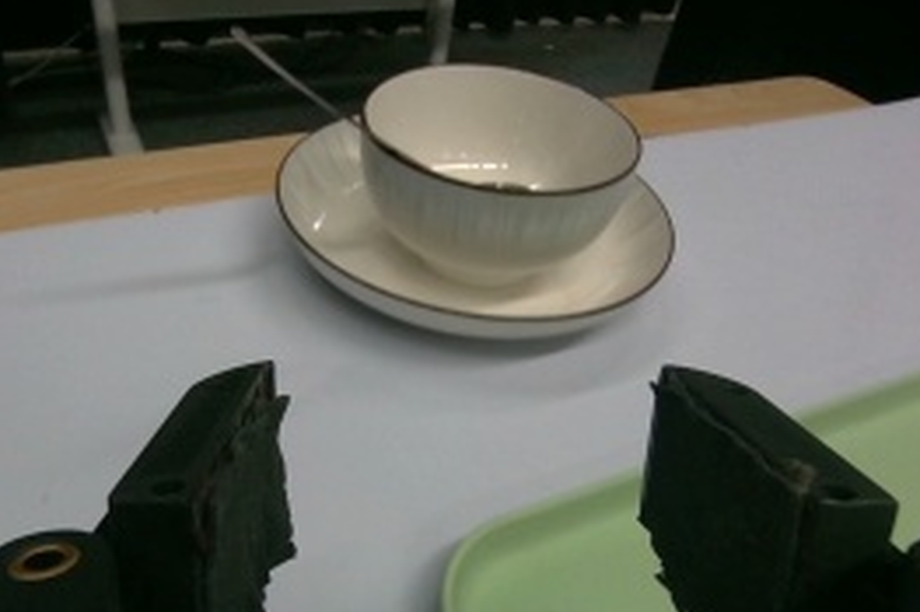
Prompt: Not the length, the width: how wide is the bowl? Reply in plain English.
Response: The width of the bowl is 101 mm.

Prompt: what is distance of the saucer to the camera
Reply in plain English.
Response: By my estimate, the saucer is 339 mm from the camera.

